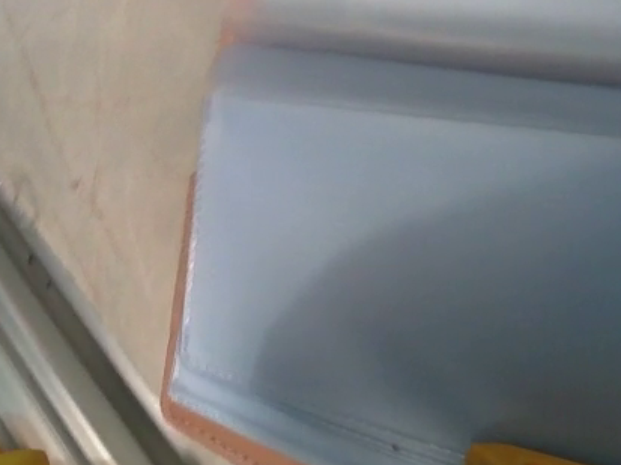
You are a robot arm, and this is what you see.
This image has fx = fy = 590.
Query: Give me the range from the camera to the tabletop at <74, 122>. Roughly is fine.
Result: 144 millimetres
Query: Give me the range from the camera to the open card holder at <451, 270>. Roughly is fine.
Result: 89 millimetres
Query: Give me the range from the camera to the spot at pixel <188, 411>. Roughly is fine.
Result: 121 millimetres
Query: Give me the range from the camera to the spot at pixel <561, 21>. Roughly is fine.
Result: 83 millimetres
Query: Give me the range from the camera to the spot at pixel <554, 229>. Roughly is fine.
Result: 82 millimetres
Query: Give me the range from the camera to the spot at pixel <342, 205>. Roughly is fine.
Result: 95 millimetres
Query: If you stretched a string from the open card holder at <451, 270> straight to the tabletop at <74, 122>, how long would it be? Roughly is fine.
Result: 102 millimetres
